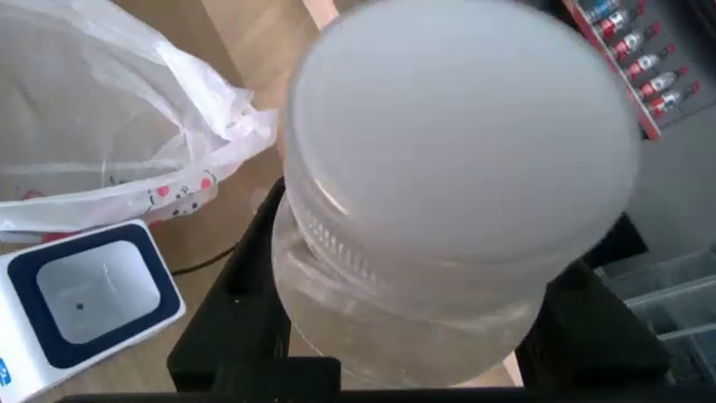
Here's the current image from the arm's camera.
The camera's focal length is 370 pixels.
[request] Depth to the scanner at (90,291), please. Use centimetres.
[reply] about 25.3 centimeters
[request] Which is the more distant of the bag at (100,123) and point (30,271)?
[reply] the bag at (100,123)
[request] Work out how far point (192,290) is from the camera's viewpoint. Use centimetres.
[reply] about 37.0 centimeters
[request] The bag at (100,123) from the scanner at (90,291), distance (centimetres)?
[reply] about 17.6 centimeters
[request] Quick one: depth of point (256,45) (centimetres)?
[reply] about 51.4 centimeters
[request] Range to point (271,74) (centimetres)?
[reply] about 51.0 centimeters
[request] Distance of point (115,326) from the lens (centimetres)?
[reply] about 25.4 centimeters
